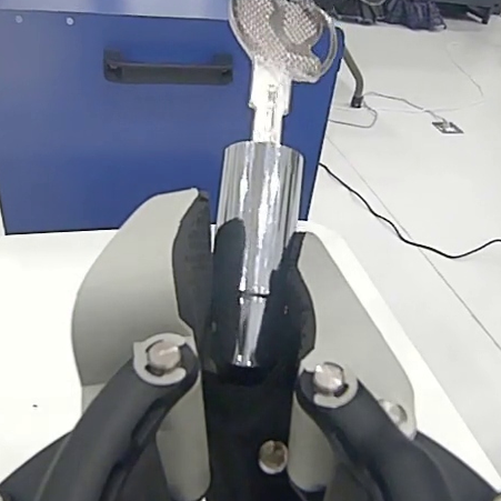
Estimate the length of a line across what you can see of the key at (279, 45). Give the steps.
Actual size ≈ 2.4 cm
Endpoints: (246, 52), (335, 35)
Size in pixels = √((335 − 246)² + (52 − 35)²) = 91 px
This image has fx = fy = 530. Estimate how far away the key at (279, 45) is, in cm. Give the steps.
Depth = focal length × actual size / size in pixels = 530 × 2.4 / 91 = 14.0 cm
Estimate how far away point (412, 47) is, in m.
3.55
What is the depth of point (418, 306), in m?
1.51
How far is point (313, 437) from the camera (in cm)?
8.8
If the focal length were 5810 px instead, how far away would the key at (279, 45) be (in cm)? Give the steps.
Depth = focal length × actual size / size in pixels = 5810 × 2.4 / 91 = 153.2 cm
